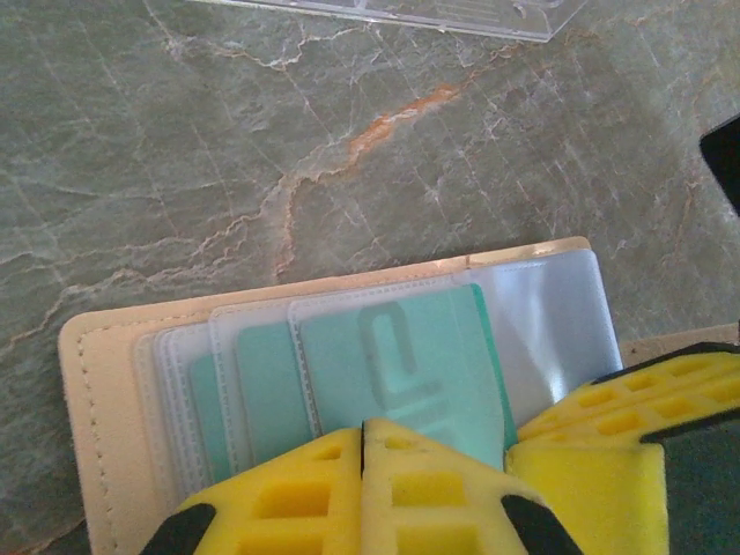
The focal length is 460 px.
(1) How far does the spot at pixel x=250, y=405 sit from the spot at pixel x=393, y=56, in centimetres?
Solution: 11.2 centimetres
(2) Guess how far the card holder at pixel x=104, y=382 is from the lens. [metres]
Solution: 0.085 metres
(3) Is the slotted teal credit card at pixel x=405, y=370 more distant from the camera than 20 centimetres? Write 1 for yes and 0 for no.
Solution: 0
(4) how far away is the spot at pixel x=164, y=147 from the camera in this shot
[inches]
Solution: 4.0 inches
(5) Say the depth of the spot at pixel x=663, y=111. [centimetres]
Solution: 23.2 centimetres
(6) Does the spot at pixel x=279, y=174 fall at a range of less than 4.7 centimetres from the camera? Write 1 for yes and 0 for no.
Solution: 0
